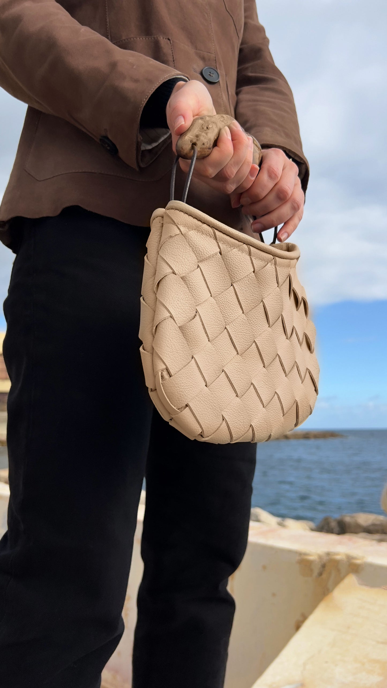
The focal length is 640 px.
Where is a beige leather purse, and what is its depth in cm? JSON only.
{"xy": [224, 330], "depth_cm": 65.9}
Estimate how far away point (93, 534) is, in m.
0.673
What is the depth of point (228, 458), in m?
0.834
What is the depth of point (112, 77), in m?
0.670
